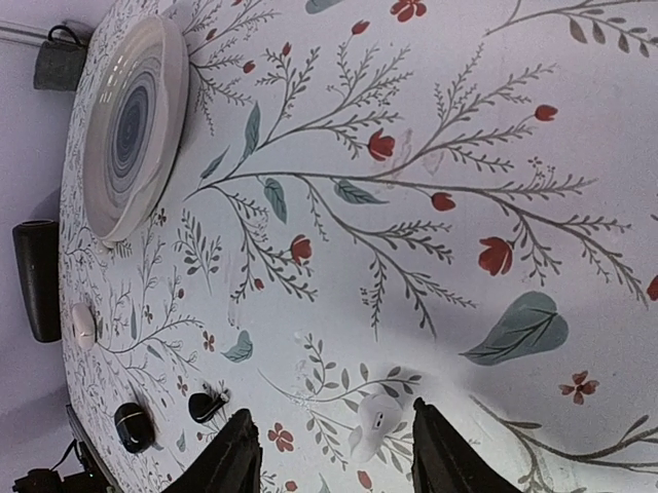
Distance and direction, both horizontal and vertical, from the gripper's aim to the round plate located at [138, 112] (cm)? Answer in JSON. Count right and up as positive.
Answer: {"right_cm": -15.1, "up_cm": 8.2}
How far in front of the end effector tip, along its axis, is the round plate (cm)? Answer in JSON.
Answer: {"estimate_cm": 19.4}
